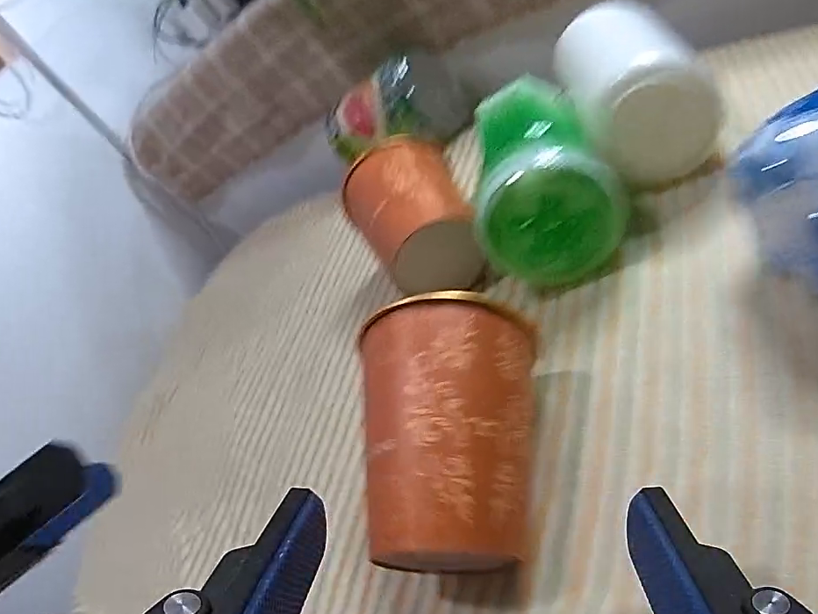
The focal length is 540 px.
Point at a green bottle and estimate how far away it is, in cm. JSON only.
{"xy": [553, 208], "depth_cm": 22.1}
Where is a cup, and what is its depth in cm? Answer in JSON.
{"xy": [450, 407], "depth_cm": 16.6}
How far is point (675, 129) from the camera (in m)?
0.227
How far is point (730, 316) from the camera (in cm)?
19.4
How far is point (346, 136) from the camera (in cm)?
41.5
